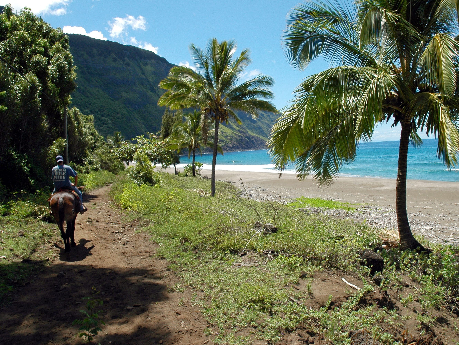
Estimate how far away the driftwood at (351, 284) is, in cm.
438.7
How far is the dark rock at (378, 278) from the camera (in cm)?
469.9
